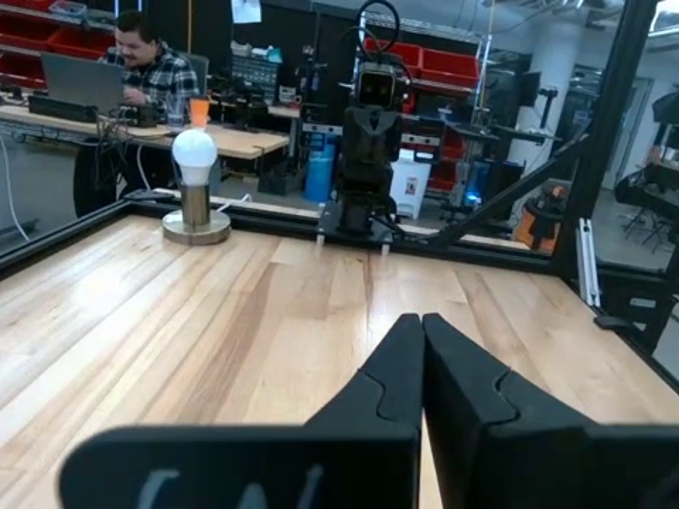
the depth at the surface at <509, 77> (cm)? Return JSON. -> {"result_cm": 383.7}
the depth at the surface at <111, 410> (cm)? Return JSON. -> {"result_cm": 34.5}
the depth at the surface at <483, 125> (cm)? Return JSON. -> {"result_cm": 393.2}
